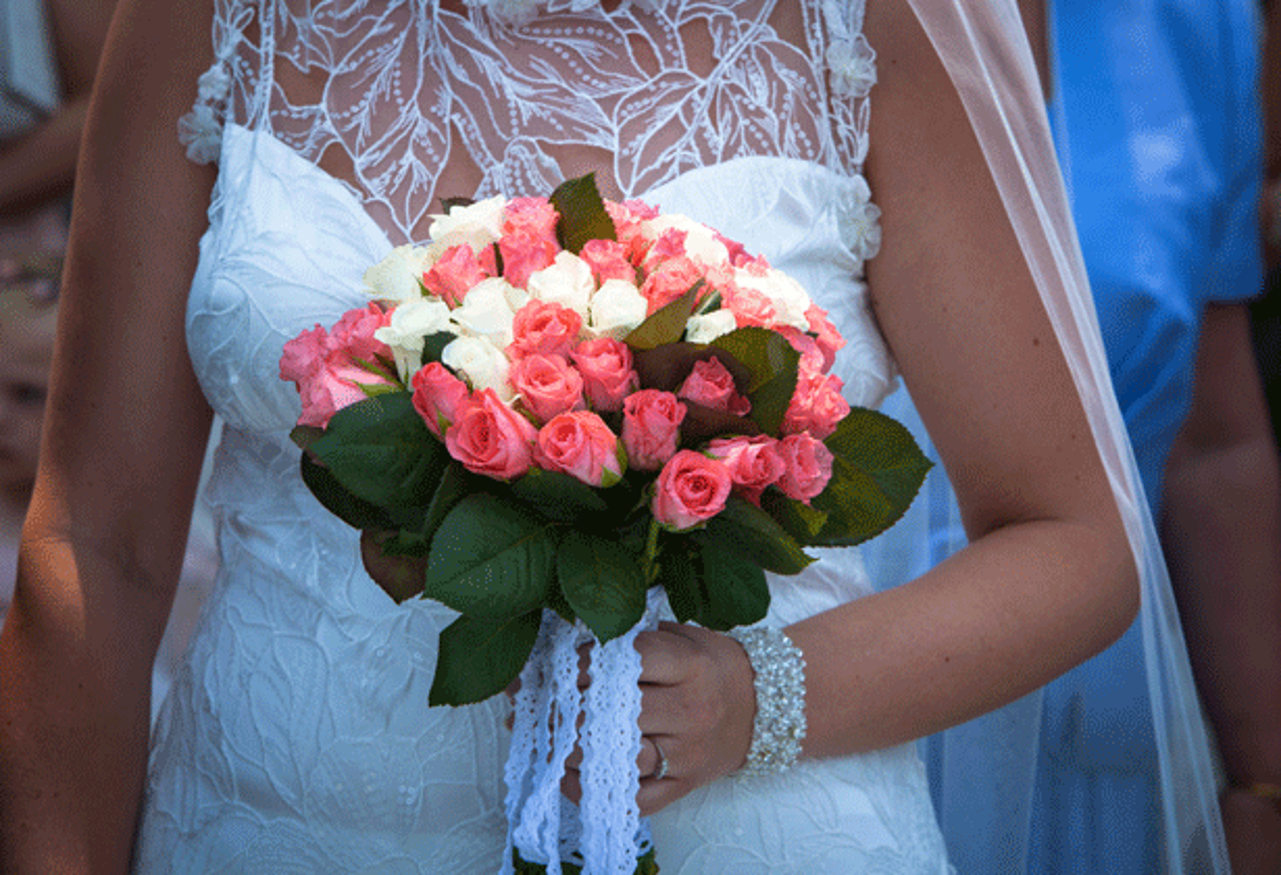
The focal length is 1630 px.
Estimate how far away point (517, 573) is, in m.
0.59
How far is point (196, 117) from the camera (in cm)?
83.3
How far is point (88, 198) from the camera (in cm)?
83.6
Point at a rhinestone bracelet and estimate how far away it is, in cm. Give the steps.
Location: (775, 701)
Opposite edges: (771, 630), (777, 771)
Size in the image = √((777 - 771)² + (771 - 630)²) = 141 px
True size ≈ 6.3 cm
Depth = focal length · true size / size in the image = 1630 · 6.3 / 141 = 72.8 cm
